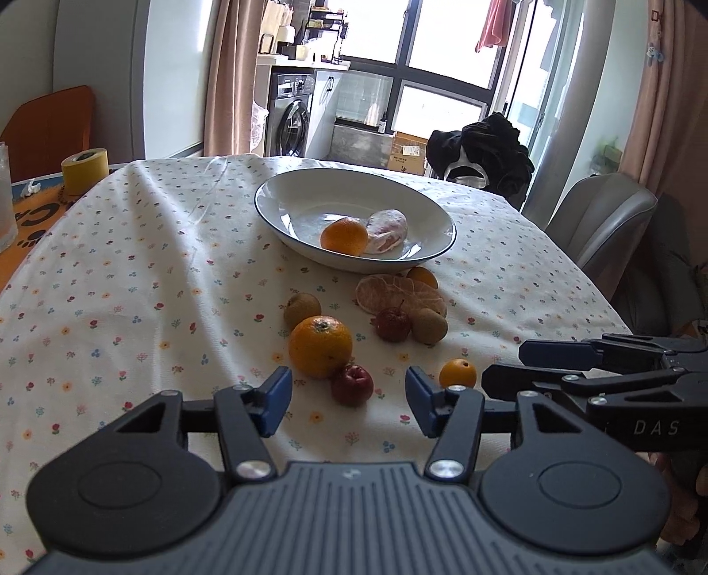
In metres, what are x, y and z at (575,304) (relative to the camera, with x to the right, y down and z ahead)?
(0.274, 0.012, 0.332)

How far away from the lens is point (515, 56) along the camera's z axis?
1684 millimetres

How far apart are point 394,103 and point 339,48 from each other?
0.683 m

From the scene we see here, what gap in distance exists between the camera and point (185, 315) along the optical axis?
0.702 ft

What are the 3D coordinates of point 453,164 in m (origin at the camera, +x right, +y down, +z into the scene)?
(0.410, -0.516, 1.182)

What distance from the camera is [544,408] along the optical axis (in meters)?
0.079

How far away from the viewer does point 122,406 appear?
0.155 m

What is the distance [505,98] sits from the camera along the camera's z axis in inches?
81.47

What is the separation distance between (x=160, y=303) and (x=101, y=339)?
5.7cm

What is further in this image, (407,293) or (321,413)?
(407,293)

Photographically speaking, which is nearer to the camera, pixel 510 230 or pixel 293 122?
pixel 510 230

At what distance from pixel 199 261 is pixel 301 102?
6.139ft

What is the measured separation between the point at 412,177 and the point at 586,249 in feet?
2.432

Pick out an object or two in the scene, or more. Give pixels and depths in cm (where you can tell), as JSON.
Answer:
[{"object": "small red apple", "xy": [353, 384], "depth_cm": 18.7}, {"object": "peeled mandarin", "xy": [398, 294], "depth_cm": 25.8}, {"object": "grey chair", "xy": [598, 221]}, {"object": "small orange", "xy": [458, 374], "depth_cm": 19.8}, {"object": "tiny orange", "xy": [423, 276], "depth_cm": 28.2}, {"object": "yellow tape roll", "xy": [85, 168], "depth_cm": 33.4}]

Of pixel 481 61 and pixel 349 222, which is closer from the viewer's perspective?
pixel 349 222

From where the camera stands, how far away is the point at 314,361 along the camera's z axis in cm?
18.9

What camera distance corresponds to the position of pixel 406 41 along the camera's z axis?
207.9 centimetres

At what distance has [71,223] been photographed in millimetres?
269
